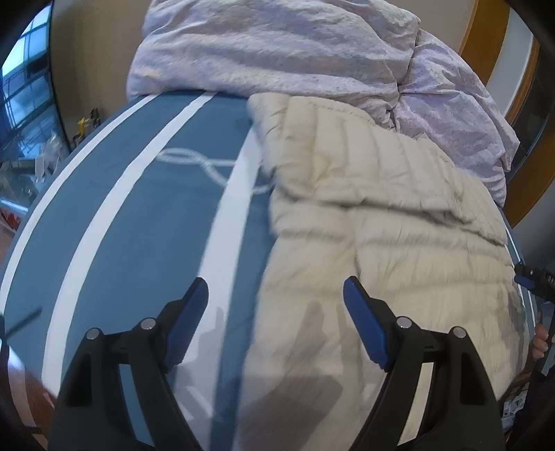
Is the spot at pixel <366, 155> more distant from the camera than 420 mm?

No

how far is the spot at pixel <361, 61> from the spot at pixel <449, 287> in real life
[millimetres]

437 mm

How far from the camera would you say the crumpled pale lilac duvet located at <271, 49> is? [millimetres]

314 mm

